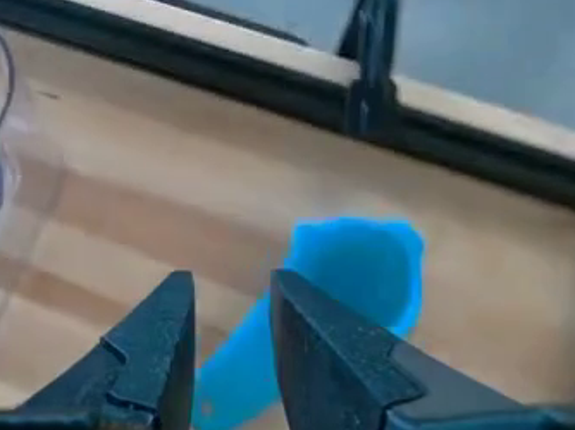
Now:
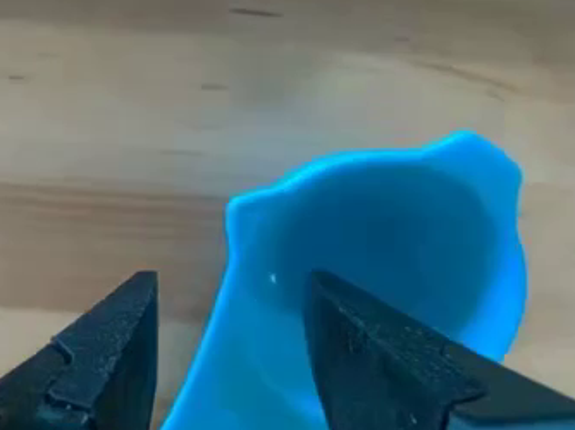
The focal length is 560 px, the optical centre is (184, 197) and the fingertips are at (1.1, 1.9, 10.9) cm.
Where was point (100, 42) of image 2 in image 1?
[257, 160]
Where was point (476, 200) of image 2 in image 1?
[405, 255]
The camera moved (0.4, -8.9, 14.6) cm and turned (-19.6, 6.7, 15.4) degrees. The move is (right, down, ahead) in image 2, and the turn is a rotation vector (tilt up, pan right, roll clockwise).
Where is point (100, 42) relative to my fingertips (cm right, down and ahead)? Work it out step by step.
Same point in image 1: (257, 160)
Lens distortion: small
Without the rotation = (257, 160) rotated by (19.6, -6.7, -15.4) degrees = (154, -53)
Parallax in y = -53 - 42 = -95 px
Pixels from centre = -53 - 197 = -250 px
Depth = (focal length * move down - pixels from centre * move ahead) / parallax = (560 * (-8.9) - (-250) * 14.6) / (-95) = (-4984 - (-3650)) / (-95) = -1334 / (-95) = 14.0 cm
Right of the camera = (x - centre x) * depth / focal length = (100 - 184) * 14.0 / 560 = -2.1 cm
Down from the camera = (y - centre y) * depth / focal length = (42 - 197) * 14.0 / 560 = -3.9 cm
From the fingertips = (right, down, depth) - fingertips = (-2.1, -3.9, 14.0) - (1.1, 1.9, 10.9) = (-3.2, -5.8, 3.1) cm
Between the fingers? no
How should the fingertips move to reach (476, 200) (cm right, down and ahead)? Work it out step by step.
Same point in image 1: (405, 255)
Lens distortion: small
Without the rotation = (405, 255) rotated by (19.6, -6.7, -15.4) degrees = (321, 11)
Parallax in y = 11 - 200 = -189 px
Pixels from centre = 11 - 197 = -186 px
Depth = (focal length * move down - pixels from centre * move ahead) / parallax = (560 * (-8.9) - (-186) * 14.6) / (-189) = (-4984 - (-2715.6)) / (-189) = -2268.4 / (-189) = 12.0 cm
Right of the camera = (x - centre x) * depth / focal length = (476 - 184) * 12.0 / 560 = 6.3 cm
Down from the camera = (y - centre y) * depth / focal length = (200 - 197) * 12.0 / 560 = 0.1 cm
From the fingertips = (right, down, depth) - fingertips = (6.3, 0.1, 12.0) - (1.1, 1.9, 10.9) = (5.2, -1.8, 1.1) cm
Between the fingers? no
